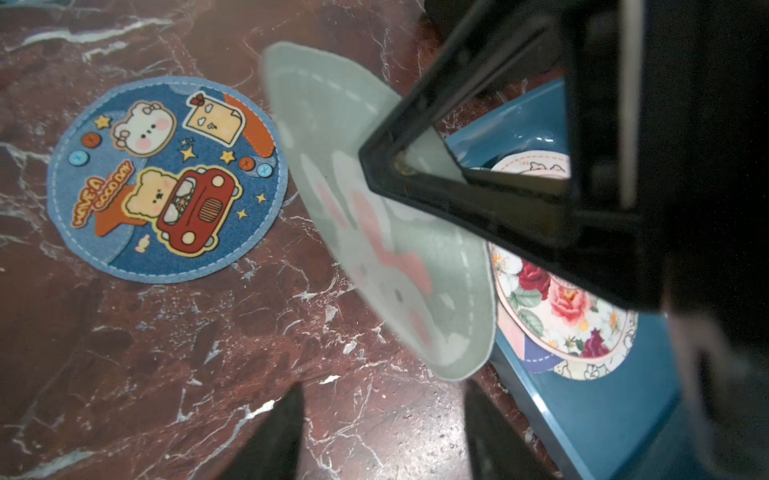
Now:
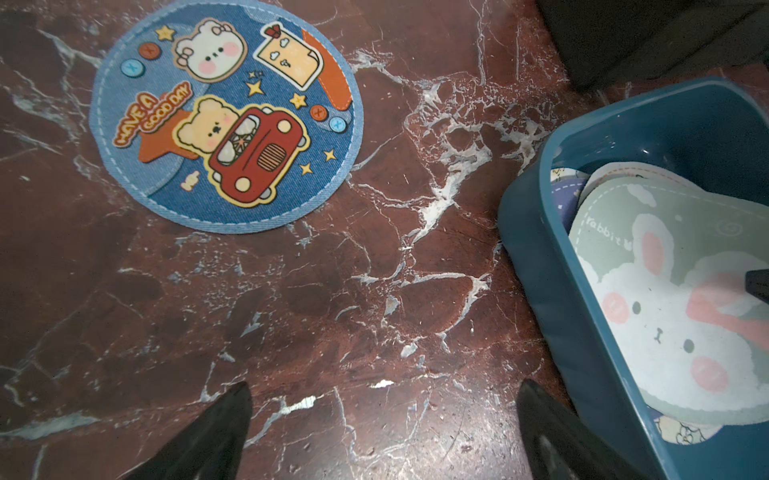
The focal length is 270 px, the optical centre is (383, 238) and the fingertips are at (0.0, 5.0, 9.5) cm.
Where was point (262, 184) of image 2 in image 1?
[205, 234]
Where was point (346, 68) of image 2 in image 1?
[266, 119]
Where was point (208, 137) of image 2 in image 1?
[153, 203]
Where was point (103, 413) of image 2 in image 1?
[97, 447]
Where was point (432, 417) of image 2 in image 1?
[376, 398]
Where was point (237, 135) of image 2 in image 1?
[177, 196]
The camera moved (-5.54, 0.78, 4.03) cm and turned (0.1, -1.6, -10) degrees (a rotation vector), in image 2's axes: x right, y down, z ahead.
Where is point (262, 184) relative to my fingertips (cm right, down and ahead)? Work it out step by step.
In image 1: (205, 234)
Lens distortion: small
With the camera's turn undone = (205, 234) rotated by (-0.1, 1.6, 10) degrees = (219, 205)
Shift in x = 219 − 262 = -43 px
Pixels from centre = 219 − 383 = -164 px
Depth = (focal length × move right − pixels from centre × move ahead) / shift = (270 × (-5.54) − (-164) × 4.03) / (-43) = (-1495.8 − (-660.92)) / (-43) = -834.88 / (-43) = 19.4 cm
Right of the camera ≈ -8.8 cm
Down from the camera ≈ -3.7 cm
From the fingertips = (right, down, depth) − fingertips = (-8.8, -3.7, 19.4) − (0.0, 5.0, 9.5) = (-8.8, -8.7, 9.9) cm
Would the fingertips close on that exact spot? no
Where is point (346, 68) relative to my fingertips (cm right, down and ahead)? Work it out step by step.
In image 1: (266, 119)
Lens distortion: small
With the camera's turn undone = (266, 119) rotated by (-0.1, 1.6, 10) degrees = (297, 103)
Shift in x = 297 − 346 = -49 px
Pixels from centre = 297 − 383 = -86 px
Depth = (focal length × move right − pixels from centre × move ahead) / shift = (270 × (-5.54) − (-86) × 4.03) / (-49) = (-1495.8 − (-346.58)) / (-49) = -1149.22 / (-49) = 23.5 cm
Right of the camera ≈ -3.2 cm
Down from the camera ≈ -13.9 cm
From the fingertips = (right, down, depth) − fingertips = (-3.2, -13.9, 23.5) − (0.0, 5.0, 9.5) = (-3.2, -18.9, 14.0) cm
Would the fingertips close on that exact spot? no
